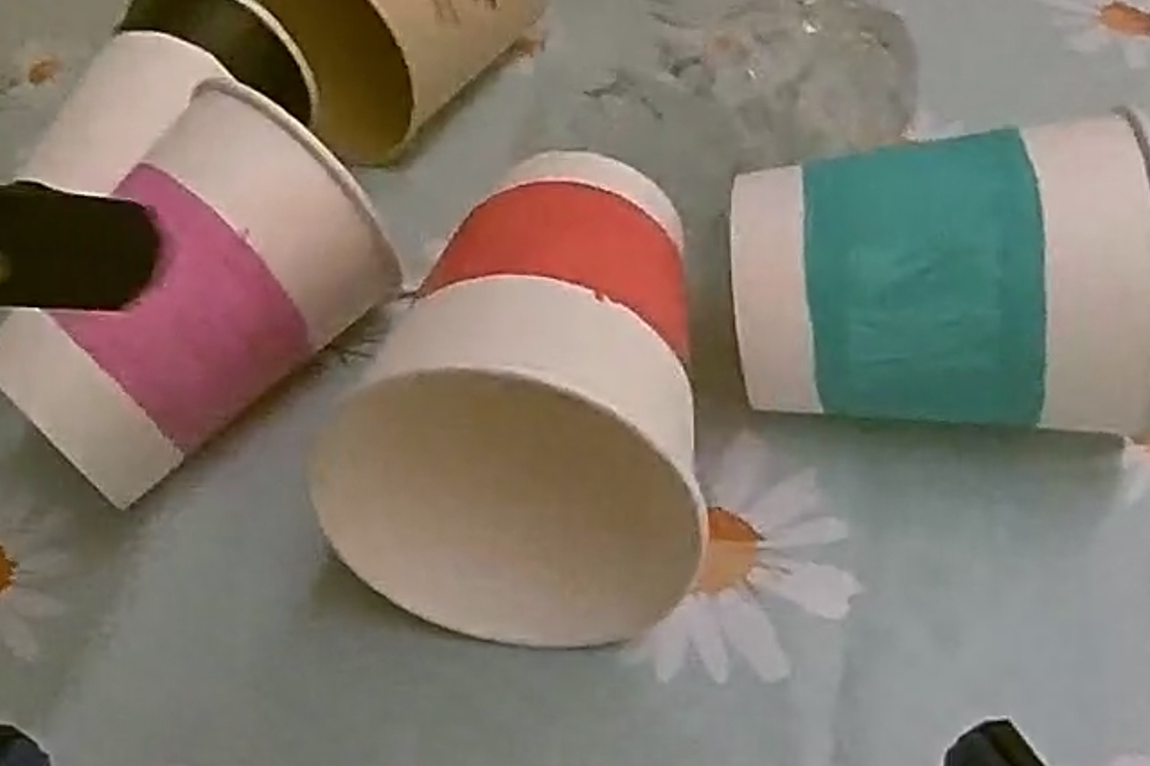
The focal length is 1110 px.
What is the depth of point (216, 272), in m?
0.246
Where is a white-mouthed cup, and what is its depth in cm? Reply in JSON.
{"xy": [505, 479], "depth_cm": 19.7}
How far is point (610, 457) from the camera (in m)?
0.186
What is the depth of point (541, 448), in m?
0.189
